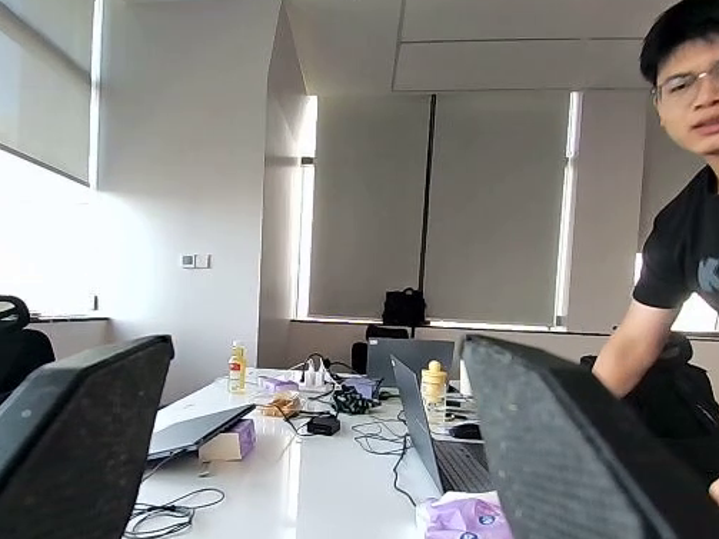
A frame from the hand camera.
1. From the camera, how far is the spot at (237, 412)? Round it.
97 centimeters
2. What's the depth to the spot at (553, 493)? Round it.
7 centimeters
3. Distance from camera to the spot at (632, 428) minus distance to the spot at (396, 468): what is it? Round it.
-81 centimeters
